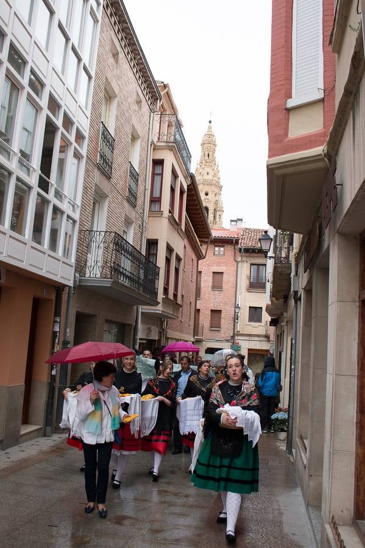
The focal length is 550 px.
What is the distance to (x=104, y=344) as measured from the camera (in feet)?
22.3

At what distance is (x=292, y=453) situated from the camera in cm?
1092

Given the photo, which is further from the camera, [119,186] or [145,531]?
[119,186]

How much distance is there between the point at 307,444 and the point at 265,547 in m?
2.38

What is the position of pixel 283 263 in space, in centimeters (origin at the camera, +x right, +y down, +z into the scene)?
(280, -29, 1518)

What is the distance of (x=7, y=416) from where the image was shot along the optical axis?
10117 mm

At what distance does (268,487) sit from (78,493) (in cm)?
296

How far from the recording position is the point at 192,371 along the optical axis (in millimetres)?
11266

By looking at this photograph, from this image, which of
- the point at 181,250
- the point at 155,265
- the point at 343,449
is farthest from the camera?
the point at 181,250

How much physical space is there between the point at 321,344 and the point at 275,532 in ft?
8.57

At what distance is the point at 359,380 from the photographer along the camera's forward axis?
5.21m

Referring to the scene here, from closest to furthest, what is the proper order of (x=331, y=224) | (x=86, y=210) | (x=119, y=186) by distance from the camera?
(x=331, y=224) < (x=86, y=210) < (x=119, y=186)

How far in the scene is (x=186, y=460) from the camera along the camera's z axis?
34.0 ft

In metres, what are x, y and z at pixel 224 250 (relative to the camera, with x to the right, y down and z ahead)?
(3.87, -2.16, 50.50)

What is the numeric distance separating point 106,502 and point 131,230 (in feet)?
42.8

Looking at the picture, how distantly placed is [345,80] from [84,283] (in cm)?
927

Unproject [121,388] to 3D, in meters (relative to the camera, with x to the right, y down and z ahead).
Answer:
(-0.93, 1.75, 8.39)

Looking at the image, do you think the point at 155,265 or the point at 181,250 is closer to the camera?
the point at 155,265

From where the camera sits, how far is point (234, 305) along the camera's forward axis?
49.2 m

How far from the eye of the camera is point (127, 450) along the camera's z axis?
7.82m

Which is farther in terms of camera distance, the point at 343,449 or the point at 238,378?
the point at 238,378

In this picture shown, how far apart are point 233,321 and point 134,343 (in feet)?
97.5

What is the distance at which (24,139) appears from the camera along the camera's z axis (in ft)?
33.2
